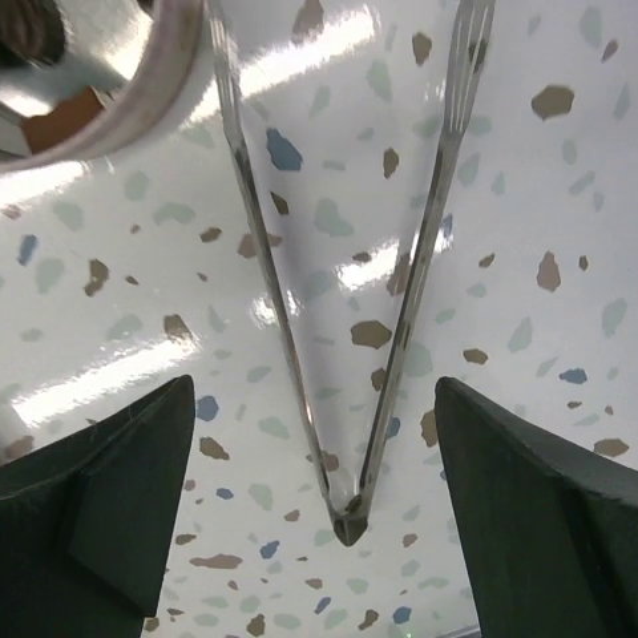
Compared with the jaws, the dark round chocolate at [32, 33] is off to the left.
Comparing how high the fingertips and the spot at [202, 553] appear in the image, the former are higher.
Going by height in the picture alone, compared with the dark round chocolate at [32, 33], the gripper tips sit lower.
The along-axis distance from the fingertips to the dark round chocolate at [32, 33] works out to 12.8 centimeters.
